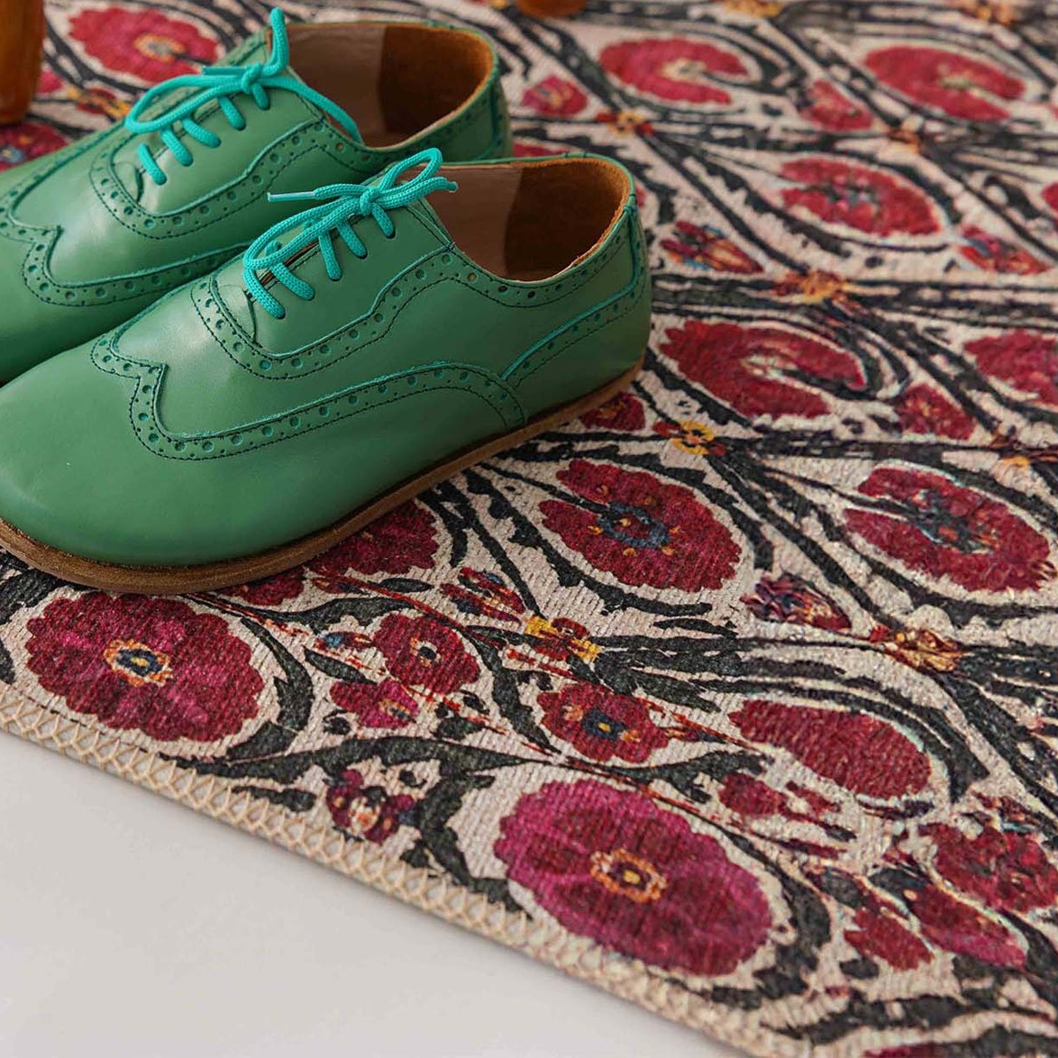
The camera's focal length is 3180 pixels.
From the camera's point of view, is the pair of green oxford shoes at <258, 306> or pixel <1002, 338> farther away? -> Pixel <1002, 338> sits farther back.
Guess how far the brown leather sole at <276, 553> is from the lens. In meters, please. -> About 1.080 meters from the camera.
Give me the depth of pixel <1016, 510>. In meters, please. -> I'd say 1.148 meters.
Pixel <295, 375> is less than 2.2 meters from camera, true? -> Yes.
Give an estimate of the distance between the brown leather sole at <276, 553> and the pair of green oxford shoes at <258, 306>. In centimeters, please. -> Somewhere around 8.5 centimeters.
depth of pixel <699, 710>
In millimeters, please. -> Looks like 1055 millimeters.
